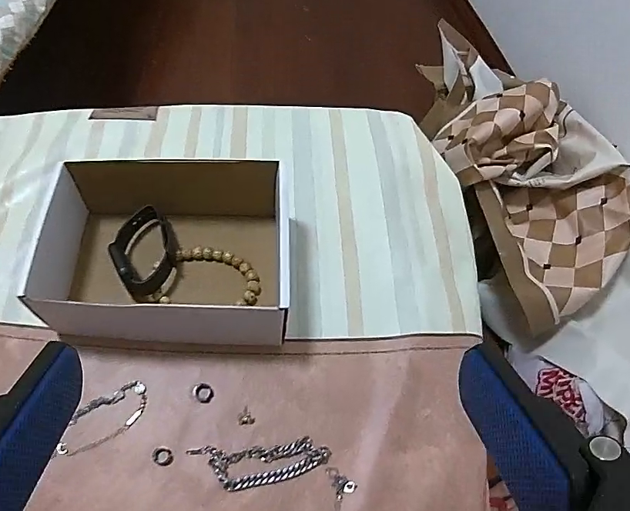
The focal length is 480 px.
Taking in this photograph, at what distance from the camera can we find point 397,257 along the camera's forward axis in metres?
0.389

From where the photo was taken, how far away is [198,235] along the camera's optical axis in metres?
0.382

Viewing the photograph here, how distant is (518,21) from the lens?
105.4cm

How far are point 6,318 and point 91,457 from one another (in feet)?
0.453

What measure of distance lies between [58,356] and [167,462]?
0.770 feet

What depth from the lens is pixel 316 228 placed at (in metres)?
0.398

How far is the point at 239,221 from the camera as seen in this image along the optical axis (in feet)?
1.285

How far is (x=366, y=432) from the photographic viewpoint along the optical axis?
0.317 metres

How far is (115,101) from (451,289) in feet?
3.323

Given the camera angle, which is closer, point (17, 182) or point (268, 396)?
point (268, 396)

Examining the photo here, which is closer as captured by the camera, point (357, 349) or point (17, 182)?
point (357, 349)

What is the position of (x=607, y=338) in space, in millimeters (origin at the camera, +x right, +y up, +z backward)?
(465, -140, -643)

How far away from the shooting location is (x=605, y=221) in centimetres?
66.8

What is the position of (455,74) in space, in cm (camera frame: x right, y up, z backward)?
(27.9, 34.4, -84.5)

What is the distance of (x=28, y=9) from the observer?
586 millimetres

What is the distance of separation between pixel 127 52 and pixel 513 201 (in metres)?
1.072

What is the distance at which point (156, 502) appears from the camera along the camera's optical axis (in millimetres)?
277

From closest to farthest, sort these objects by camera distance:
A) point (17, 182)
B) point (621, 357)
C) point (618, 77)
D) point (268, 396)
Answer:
point (268, 396) < point (17, 182) < point (621, 357) < point (618, 77)

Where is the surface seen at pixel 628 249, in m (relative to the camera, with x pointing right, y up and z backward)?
(0.499, -0.003, -0.636)

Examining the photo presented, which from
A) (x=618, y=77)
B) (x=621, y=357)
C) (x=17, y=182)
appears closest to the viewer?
(x=17, y=182)

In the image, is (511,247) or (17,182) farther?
(511,247)

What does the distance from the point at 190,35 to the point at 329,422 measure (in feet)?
4.054

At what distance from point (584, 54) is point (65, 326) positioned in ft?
3.360
